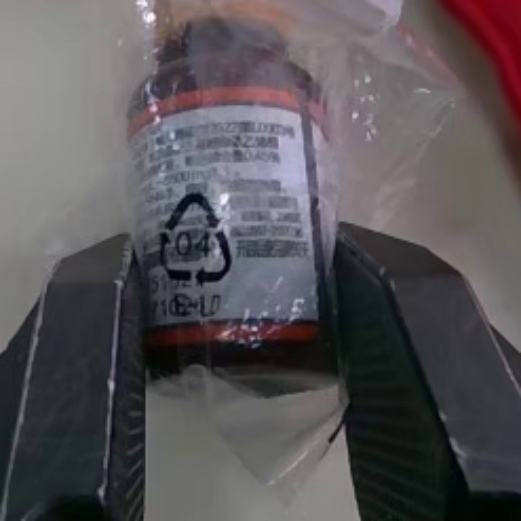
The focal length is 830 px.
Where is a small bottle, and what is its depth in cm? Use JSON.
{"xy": [230, 152], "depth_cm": 9.0}
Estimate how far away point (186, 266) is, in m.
0.088
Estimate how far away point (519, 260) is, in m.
0.125
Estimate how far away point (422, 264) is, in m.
0.081
